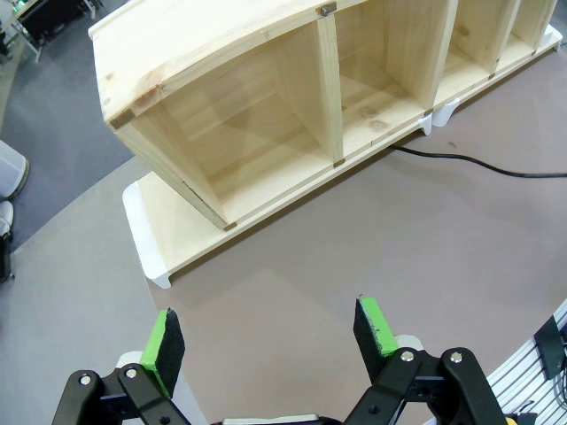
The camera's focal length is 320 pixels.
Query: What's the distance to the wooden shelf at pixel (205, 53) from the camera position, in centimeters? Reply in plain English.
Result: The wooden shelf at pixel (205, 53) is at a depth of 22.5 centimeters.
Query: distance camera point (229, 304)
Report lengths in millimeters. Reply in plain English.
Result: The depth of point (229, 304) is 494 millimeters.
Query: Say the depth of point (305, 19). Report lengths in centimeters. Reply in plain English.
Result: The camera sees point (305, 19) at a depth of 23.3 centimeters.
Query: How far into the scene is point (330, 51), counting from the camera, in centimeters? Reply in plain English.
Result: Point (330, 51) has a depth from the camera of 27.6 centimeters.
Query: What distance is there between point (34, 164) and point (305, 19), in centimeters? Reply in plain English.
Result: Point (305, 19) lies at a distance from point (34, 164) of about 278.4 centimeters.
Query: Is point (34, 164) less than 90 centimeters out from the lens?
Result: No.
